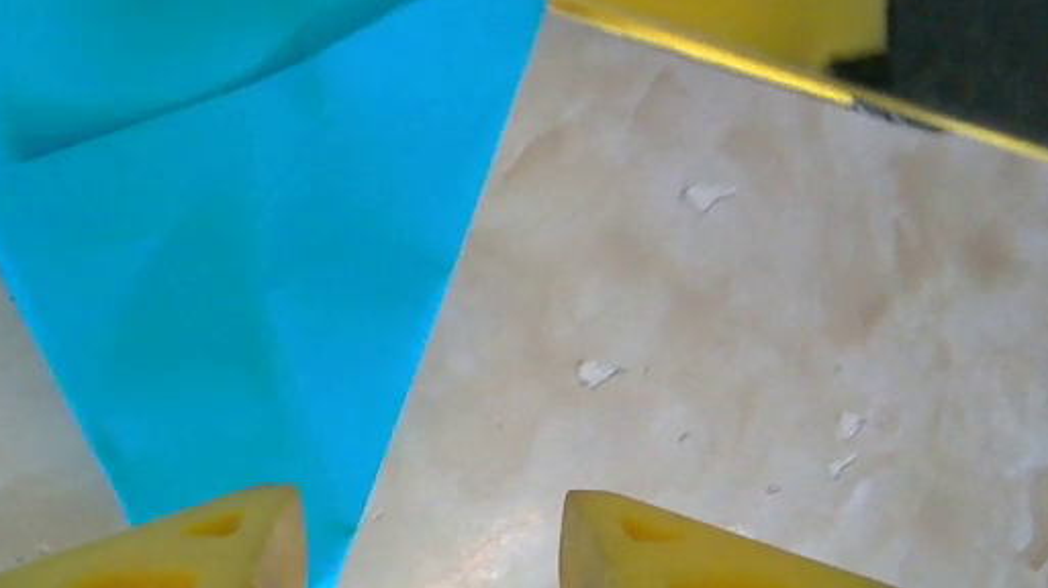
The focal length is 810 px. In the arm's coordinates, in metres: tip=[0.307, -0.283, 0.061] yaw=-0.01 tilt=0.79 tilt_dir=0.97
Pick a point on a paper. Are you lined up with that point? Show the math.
Paper: pixel (237, 150)
Going straight down, the gripper lands at: (293, 483)
Gap right in the image ~ -0.014 m
Gap up in the image ~ 0.056 m
Image right, in the arm's axes = (cos(yaw), sin(yaw)) = (cos(-0.01), sin(-0.01)) = (1.000, -0.010)
Image up, in the arm's axes = (-sin(yaw), cos(yaw)) = (0.010, 1.000)
Move = gap right * image right + gap up * image up = -0.014 * (1.000, -0.010) + 0.056 * (0.010, 1.000) = (-0.013, 0.056) m
Target = tip + move = (0.307, -0.283) + (-0.013, 0.056) = (0.294, -0.227) m
Length of the move = sqrt((-0.013)**2 + 0.056**2) = 0.057 m
Lined up (within 0.02 m)? 0.057 >= 0.02, so no
